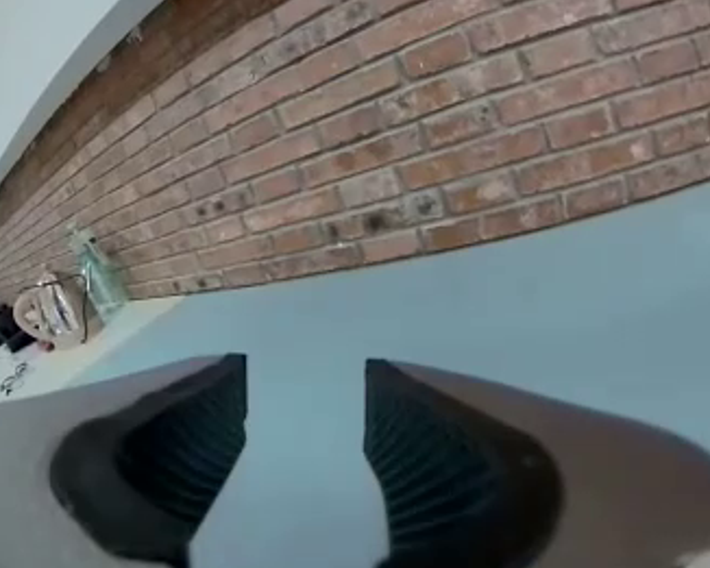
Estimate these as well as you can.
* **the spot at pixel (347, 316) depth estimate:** 53 centimeters
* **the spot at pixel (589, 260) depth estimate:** 42 centimeters
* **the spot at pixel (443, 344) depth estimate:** 41 centimeters
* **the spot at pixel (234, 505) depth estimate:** 29 centimeters
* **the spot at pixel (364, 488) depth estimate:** 28 centimeters
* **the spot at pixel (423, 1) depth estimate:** 39 centimeters
